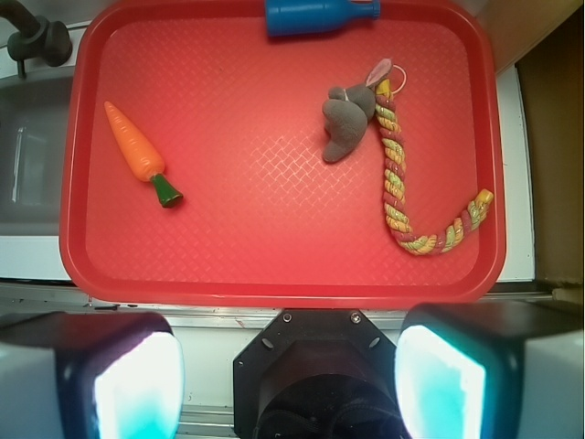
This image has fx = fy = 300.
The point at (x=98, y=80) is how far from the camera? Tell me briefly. 29.4 centimeters, roughly.
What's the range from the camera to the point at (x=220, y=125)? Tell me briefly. 29.1 centimeters from the camera.
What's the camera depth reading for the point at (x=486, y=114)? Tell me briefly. 27.8 centimeters or so.
